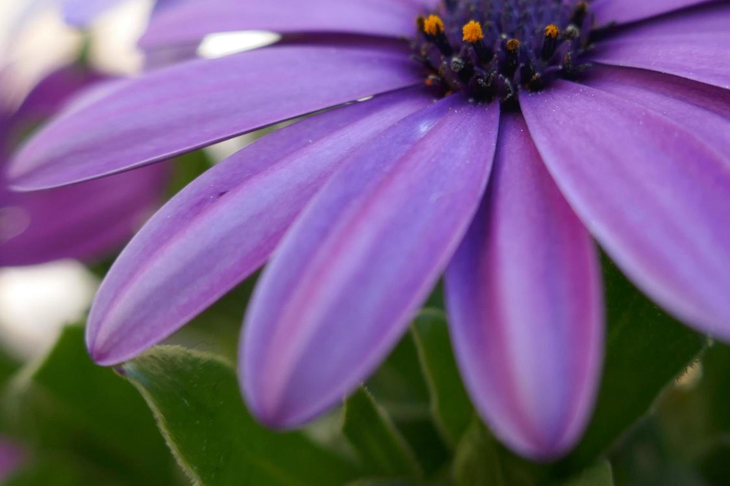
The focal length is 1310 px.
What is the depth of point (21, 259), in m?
0.105
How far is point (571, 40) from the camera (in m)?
0.092
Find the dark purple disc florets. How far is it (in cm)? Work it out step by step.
Position in the image: (504, 37)
Endpoints: (412, 54), (592, 24)
Size in the image = sqrt((592 - 412)^2 + (54 - 24)^2) = 182 px
True size ≈ 1.3 cm
Distance = focal length * true size / size in the image = 1310 * 1.3 / 182 = 9.4 cm
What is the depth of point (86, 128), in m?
0.081
